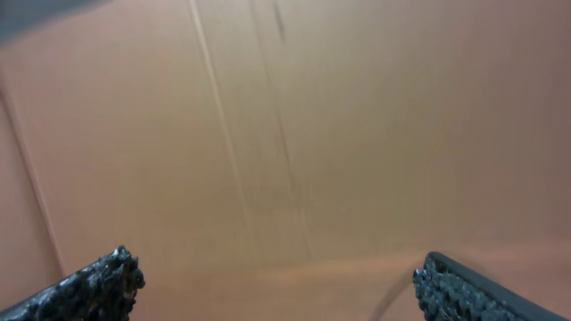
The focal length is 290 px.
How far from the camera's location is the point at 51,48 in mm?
804

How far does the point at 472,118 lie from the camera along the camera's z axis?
1.807 feet

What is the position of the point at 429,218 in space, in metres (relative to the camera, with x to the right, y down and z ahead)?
(0.305, 0.125, 0.600)

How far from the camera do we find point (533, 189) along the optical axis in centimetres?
54.3

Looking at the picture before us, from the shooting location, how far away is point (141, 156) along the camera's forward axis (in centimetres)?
76.8

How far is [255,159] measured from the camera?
684 mm

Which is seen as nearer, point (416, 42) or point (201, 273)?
point (416, 42)

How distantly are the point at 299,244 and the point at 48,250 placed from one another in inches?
32.80

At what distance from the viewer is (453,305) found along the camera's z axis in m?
0.080

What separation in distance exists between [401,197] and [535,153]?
0.249 m

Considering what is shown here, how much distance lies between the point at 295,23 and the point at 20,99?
85.7 centimetres

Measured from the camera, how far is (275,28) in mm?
626

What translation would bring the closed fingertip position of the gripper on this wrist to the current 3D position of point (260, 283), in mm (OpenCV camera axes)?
(-50, 245, 556)

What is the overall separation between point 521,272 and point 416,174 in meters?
0.232

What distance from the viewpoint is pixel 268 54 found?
63.9 cm

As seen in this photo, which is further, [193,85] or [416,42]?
[193,85]

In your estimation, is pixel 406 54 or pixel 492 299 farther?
pixel 406 54

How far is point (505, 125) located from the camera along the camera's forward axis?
1.766 feet

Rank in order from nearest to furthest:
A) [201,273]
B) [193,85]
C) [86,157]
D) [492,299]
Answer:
[492,299]
[193,85]
[201,273]
[86,157]

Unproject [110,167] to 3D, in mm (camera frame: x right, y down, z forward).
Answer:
(-481, 23, 800)

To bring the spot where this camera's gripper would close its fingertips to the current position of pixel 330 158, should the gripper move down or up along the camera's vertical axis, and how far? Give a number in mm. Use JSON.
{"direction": "up", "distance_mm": 37}

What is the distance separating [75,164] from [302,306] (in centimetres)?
75.4

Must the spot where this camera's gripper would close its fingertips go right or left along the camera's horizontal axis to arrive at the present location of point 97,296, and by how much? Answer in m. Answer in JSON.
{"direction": "left", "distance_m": 0.047}

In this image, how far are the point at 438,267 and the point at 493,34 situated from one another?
1.995ft

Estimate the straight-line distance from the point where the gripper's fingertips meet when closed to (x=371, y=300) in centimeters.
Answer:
48.6

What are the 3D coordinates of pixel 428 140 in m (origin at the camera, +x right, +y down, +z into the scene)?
(0.291, -0.037, 0.577)

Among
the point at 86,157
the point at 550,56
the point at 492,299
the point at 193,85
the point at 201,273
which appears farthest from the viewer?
the point at 86,157
